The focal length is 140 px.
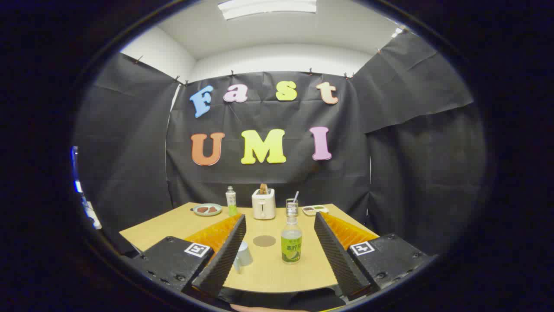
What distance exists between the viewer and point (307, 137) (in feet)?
3.508

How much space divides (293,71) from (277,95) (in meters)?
0.400

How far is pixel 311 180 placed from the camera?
3.421 ft

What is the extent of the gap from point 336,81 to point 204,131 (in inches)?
54.07

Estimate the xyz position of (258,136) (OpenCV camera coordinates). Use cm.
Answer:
(-17.8, -20.1, 107.5)

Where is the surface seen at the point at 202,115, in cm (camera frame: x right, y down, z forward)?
(-71.7, -45.4, 107.8)

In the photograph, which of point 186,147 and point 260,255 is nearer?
point 260,255

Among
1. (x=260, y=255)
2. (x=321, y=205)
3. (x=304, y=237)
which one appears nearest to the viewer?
(x=260, y=255)

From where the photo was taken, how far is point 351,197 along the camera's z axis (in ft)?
3.233

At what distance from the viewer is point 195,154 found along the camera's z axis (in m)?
1.035

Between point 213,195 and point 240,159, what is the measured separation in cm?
41.8

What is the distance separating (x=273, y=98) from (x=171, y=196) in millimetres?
1409

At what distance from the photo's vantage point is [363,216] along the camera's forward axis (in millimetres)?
962

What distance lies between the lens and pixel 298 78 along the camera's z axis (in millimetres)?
1127

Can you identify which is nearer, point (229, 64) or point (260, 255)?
point (260, 255)

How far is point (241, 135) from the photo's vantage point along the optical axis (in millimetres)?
1071

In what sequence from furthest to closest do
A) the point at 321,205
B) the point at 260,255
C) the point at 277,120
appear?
the point at 277,120
the point at 321,205
the point at 260,255

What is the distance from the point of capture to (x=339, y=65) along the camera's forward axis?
112.4 centimetres

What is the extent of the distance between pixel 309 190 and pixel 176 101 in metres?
1.648

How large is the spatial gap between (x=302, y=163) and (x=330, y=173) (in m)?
0.243

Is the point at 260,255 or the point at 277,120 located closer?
the point at 260,255

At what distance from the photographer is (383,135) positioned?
2.684 ft

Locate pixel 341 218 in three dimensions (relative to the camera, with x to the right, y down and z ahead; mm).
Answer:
(335, 376, 651)
